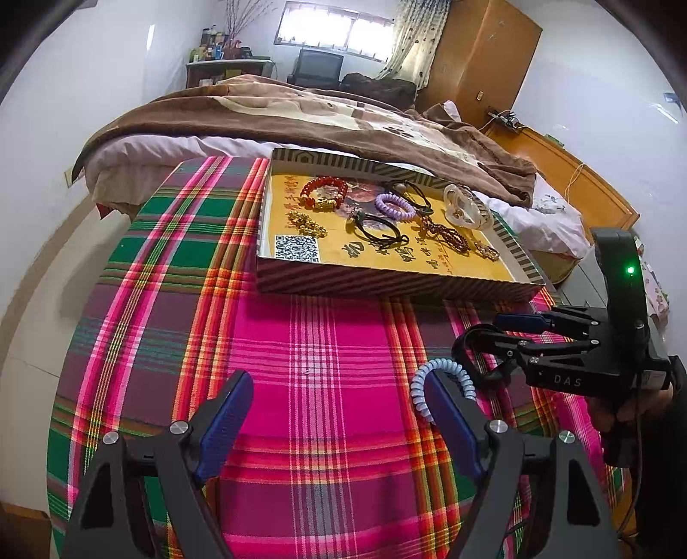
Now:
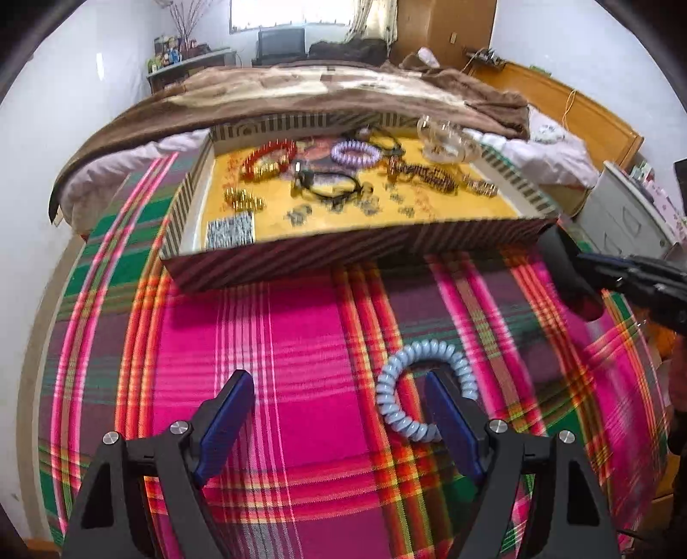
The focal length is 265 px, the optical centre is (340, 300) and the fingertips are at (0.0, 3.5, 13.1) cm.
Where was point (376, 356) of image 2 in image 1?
[410, 365]
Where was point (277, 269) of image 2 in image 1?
[340, 289]
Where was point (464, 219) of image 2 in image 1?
[477, 277]
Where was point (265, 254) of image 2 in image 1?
[335, 276]
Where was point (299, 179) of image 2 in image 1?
[353, 219]
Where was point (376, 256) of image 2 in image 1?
[411, 294]
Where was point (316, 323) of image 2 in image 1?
[368, 334]
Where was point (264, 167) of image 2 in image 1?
[324, 200]
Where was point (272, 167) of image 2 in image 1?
[330, 202]
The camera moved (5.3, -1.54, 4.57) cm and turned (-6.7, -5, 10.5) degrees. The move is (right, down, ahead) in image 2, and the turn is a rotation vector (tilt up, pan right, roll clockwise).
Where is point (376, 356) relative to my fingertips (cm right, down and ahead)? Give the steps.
Match in image 1: (410, 365)
Lens distortion: small
With the camera's turn undone = (410, 365) rotated by (6.7, 5, -10.5) degrees = (442, 318)
Shift in x = 442 - 376 = 66 px
Pixels from centre = 442 - 340 = 102 px
Depth = (focal length * move right - pixels from centre * move ahead) / shift = (265 * 5.3 - 102 * 4.57) / 66 = (1404.5 - 466.14) / 66 = 938.36 / 66 = 14.2 cm
Right of the camera = (x - centre x) * depth / focal length = (376 - 340) * 14.2 / 265 = 1.9 cm
Down from the camera = (y - centre y) * depth / focal length = (356 - 300) * 14.2 / 265 = 3.0 cm
Offset = (right, down, depth) - fingertips = (1.9, 3.0, 14.2) - (0.0, 3.5, 13.1) = (1.9, -0.5, 1.1) cm
Is that point where the fingertips would close? maybe
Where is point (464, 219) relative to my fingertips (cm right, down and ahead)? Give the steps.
Match in image 1: (477, 277)
Lens distortion: too large to triangulate
Estimated depth: about 15.2 cm
Right of the camera: about 8.0 cm
Down from the camera: about -5.3 cm
Offset = (right, down, depth) - fingertips = (8.0, -5.3, 15.2) - (0.0, 3.5, 13.1) = (8.0, -8.8, 2.1) cm
Is that point where the fingertips would close? no
